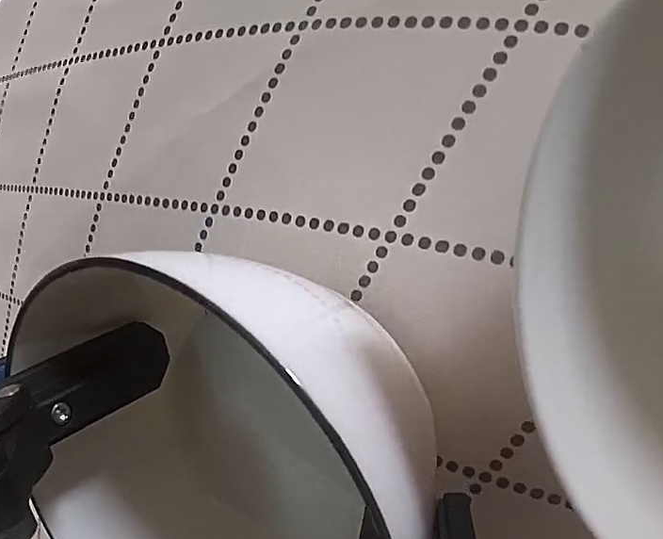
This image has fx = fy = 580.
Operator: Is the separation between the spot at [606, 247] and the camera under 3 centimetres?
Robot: nope
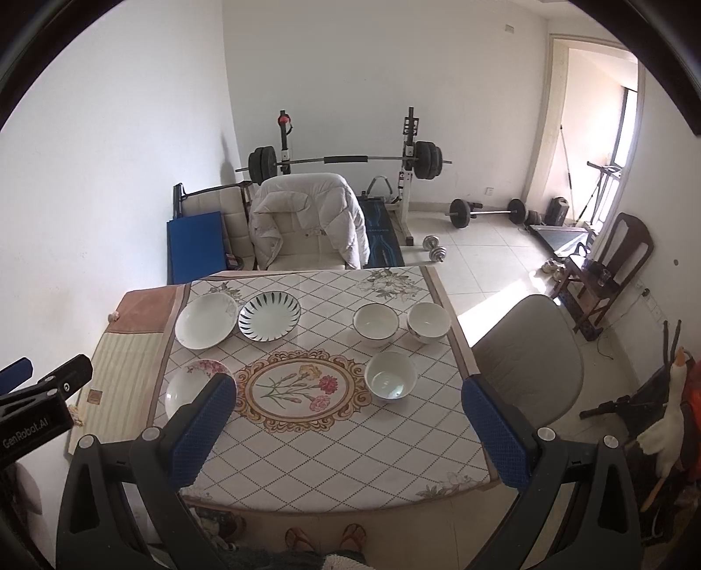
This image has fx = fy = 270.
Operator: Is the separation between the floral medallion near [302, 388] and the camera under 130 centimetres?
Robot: yep
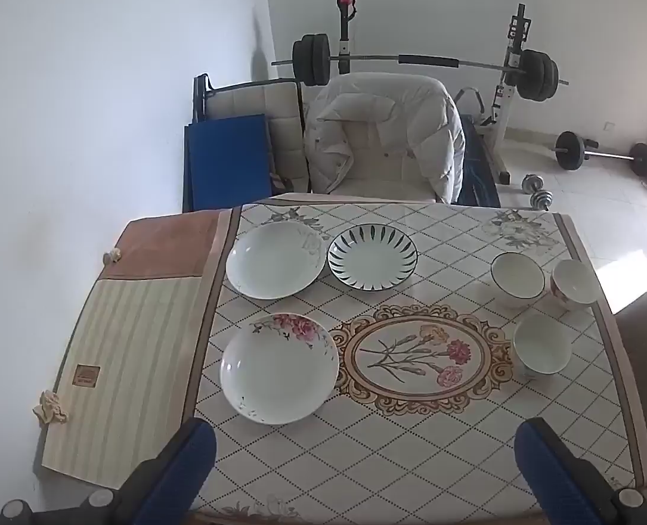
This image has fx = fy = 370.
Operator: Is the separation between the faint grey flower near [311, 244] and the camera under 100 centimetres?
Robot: yep
